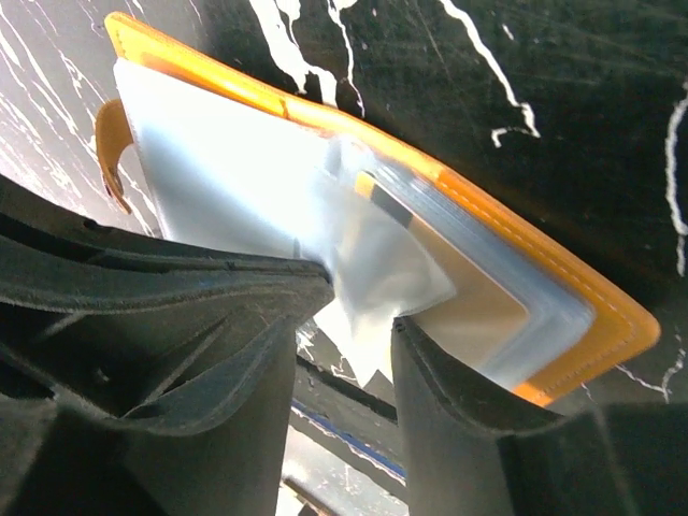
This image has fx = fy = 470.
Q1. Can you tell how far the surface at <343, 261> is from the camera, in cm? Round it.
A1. That's 16cm.

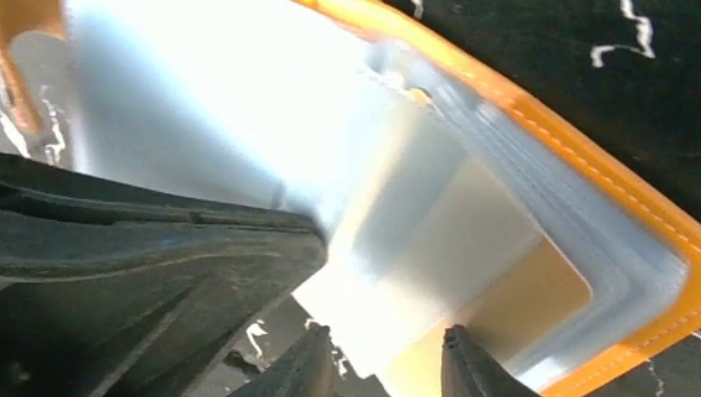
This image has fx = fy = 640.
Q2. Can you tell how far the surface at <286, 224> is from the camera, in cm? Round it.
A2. That's 17cm.

